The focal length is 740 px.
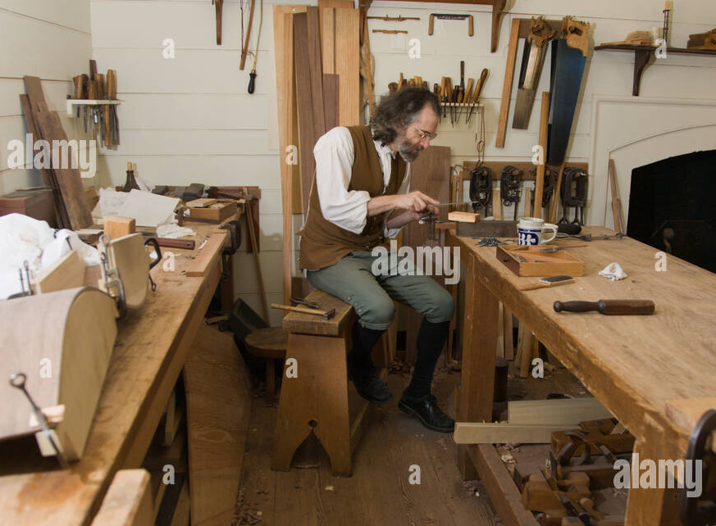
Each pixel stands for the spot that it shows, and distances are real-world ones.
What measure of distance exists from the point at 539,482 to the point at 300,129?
262 cm

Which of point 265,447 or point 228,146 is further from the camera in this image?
point 228,146

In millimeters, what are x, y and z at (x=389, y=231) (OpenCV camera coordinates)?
(188, -184, 4354)

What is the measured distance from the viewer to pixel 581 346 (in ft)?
5.80

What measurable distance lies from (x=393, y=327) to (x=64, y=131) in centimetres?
214

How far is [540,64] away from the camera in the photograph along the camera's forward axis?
14.7 feet

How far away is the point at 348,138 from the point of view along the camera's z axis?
3.67 metres

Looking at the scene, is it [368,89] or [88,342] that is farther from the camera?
[368,89]

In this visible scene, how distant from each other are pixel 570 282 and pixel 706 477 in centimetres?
121

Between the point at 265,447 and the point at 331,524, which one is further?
the point at 265,447

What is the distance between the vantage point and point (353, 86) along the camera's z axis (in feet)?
14.3

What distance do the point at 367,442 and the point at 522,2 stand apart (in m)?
2.77

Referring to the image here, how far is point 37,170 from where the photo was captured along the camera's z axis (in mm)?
3295

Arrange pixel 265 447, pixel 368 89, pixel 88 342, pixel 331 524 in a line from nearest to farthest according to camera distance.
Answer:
pixel 88 342
pixel 331 524
pixel 265 447
pixel 368 89

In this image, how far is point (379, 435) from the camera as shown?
3.62 m

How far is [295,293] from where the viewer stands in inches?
181

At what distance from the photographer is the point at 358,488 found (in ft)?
10.3

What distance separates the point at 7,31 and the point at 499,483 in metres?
2.61

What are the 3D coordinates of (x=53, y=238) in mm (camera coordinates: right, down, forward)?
(-868, -69, 2193)

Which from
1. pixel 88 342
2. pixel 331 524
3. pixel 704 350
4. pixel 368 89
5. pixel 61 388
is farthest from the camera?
pixel 368 89

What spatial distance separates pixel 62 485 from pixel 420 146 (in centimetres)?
277

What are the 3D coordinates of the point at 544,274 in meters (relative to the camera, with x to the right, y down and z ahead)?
(0.64, 0.04, 2.47)

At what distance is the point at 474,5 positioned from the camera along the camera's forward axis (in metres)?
4.41
